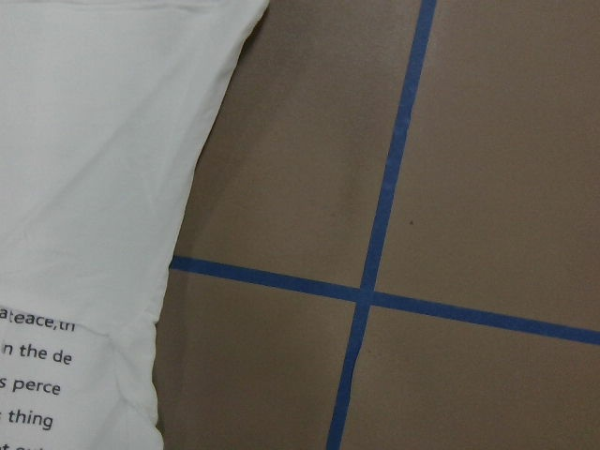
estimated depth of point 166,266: 0.291 metres
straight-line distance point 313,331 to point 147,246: 0.127 metres
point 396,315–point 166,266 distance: 0.161 metres
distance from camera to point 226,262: 0.296 metres
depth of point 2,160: 0.283 metres
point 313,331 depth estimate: 0.301 metres
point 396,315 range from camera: 0.302 metres
